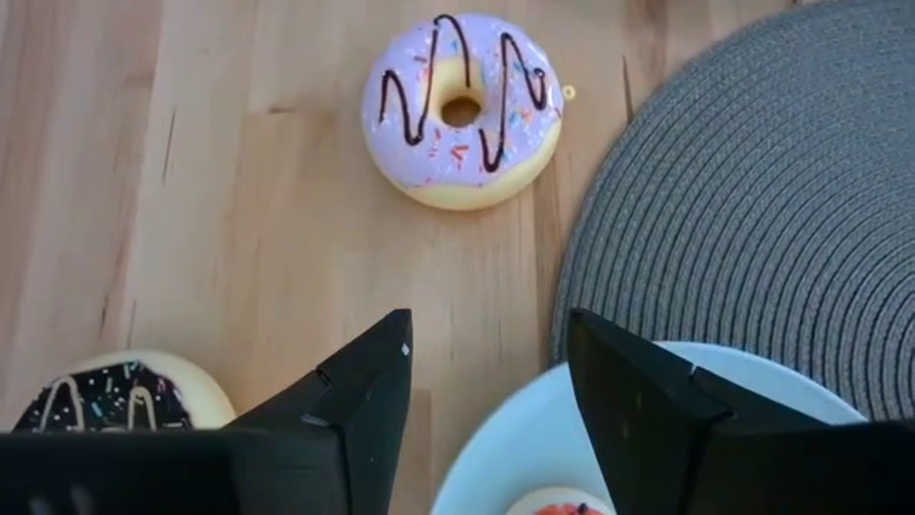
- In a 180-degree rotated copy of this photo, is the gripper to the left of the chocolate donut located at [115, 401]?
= yes
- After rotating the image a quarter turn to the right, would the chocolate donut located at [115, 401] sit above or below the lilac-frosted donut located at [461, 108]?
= above
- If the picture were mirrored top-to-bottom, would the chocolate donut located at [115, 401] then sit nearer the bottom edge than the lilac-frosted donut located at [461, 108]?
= no
